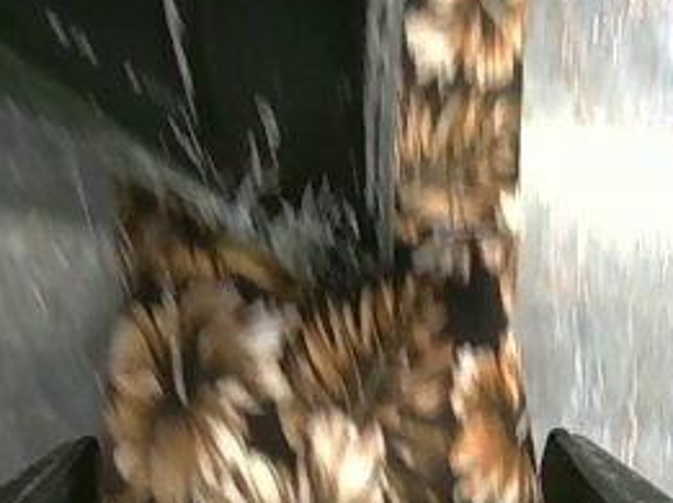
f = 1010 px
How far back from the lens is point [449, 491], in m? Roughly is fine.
0.12 m
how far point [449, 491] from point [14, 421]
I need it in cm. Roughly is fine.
8 cm
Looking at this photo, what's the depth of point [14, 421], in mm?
165 mm
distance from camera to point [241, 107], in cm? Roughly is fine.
12 cm
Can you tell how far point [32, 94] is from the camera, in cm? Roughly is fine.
12 cm
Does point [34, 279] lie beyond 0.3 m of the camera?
no
